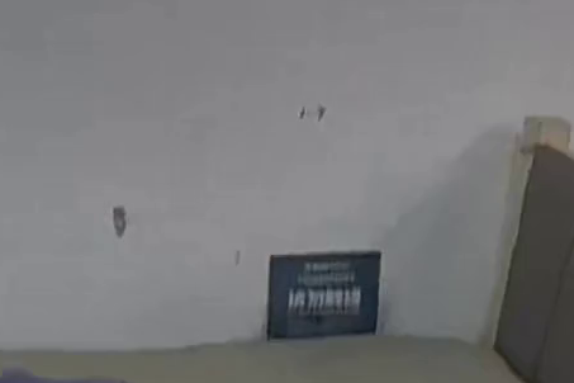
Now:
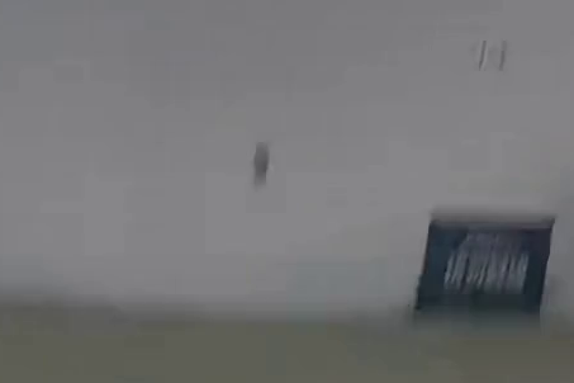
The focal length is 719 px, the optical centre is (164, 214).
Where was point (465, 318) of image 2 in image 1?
[310, 342]
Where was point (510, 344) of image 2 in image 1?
[350, 360]
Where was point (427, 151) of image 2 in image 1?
[260, 200]
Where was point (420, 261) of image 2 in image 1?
[265, 294]
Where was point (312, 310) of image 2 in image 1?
[174, 340]
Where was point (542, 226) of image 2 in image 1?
[371, 256]
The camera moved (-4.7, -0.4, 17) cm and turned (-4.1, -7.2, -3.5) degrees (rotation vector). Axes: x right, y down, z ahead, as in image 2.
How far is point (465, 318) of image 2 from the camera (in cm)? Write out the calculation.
Same point in image 1: (310, 342)
Lens distortion: too large to triangulate
Depth by eye ≈ 86.1 cm
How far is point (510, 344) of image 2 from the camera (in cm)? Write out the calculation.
Same point in image 1: (350, 360)
Lens distortion: too large to triangulate
Depth by eye ≈ 80.2 cm
